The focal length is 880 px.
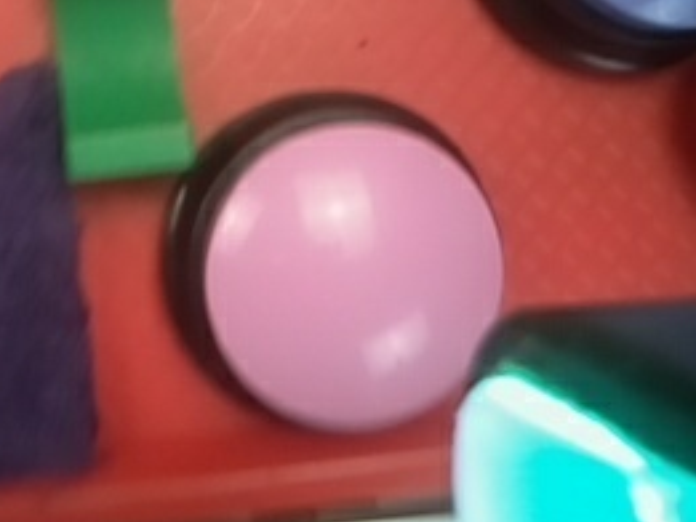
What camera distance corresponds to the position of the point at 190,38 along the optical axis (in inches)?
8.94

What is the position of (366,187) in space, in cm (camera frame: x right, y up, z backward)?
(0.5, 1.7, -21.4)

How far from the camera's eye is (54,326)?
21.9 cm

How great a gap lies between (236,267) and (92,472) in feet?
0.23

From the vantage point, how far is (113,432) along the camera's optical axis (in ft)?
0.77

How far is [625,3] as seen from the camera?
22.7 centimetres

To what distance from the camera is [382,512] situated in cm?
25.1

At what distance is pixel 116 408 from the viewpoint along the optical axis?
23.4cm

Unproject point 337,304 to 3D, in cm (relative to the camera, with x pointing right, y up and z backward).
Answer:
(-0.2, -1.0, -21.6)

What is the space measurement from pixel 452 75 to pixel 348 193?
0.184 ft

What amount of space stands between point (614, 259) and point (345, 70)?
9.2cm

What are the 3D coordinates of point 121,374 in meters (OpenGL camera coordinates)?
(-0.059, -0.031, -0.233)

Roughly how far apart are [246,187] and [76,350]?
0.06 m

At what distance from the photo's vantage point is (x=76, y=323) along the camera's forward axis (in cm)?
22.1

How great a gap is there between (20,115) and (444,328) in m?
0.12

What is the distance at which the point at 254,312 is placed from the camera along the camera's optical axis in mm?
213

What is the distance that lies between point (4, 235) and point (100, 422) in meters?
0.06

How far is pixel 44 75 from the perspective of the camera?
0.689ft
